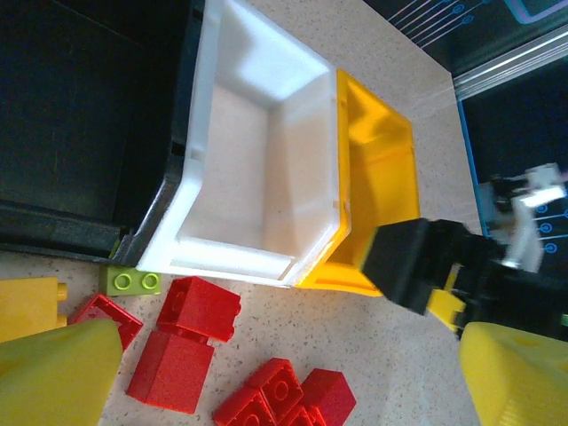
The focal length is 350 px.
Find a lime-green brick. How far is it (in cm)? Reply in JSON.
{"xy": [134, 280], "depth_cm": 20.4}
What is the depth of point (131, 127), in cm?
23.4
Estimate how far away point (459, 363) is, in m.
0.484
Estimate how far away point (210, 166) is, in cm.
28.0
